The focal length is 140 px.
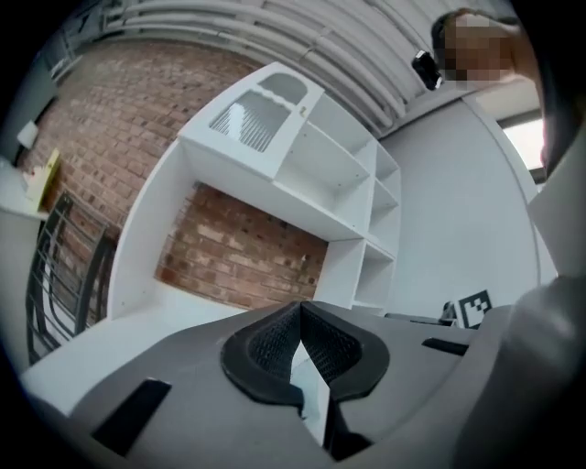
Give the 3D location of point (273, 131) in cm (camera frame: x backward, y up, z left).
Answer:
(-37.0, 31.7, 7.2)

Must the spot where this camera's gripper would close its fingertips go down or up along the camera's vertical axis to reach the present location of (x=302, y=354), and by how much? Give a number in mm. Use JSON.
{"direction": "down", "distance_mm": 405}

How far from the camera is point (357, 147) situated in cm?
76.3

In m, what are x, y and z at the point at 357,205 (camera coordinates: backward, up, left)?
(-0.601, 0.129, -0.281)

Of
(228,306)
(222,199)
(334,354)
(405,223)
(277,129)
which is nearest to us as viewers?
(334,354)

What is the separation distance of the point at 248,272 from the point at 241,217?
10.07 inches

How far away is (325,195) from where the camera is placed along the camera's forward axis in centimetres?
75.7

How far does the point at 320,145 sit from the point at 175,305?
2.856ft

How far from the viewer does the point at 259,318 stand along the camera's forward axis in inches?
2.80

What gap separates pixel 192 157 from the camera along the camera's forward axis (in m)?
0.33

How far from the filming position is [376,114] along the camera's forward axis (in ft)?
2.97

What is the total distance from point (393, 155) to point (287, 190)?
138.1cm

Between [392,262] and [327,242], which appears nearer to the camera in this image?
[392,262]

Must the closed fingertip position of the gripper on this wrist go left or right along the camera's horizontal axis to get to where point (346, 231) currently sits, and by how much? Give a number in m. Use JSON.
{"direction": "right", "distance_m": 0.184}

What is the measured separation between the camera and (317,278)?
2.511 feet

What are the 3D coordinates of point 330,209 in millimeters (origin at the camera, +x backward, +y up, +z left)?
(-761, 137, -189)

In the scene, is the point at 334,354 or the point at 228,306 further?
the point at 228,306

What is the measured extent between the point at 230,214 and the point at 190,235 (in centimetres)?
19.6

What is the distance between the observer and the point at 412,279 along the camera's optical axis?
2.121ft

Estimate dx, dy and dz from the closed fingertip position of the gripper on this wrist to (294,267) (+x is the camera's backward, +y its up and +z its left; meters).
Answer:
(-0.600, -0.121, 0.019)

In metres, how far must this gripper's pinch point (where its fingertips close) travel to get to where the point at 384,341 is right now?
0.07

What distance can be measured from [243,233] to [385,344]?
0.64 meters

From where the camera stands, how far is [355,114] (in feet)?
3.43

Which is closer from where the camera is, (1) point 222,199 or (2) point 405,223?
(1) point 222,199

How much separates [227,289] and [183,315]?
0.692ft

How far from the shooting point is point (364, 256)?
689 mm

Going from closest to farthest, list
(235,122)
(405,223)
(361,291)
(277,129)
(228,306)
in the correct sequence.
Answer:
1. (235,122)
2. (277,129)
3. (228,306)
4. (361,291)
5. (405,223)
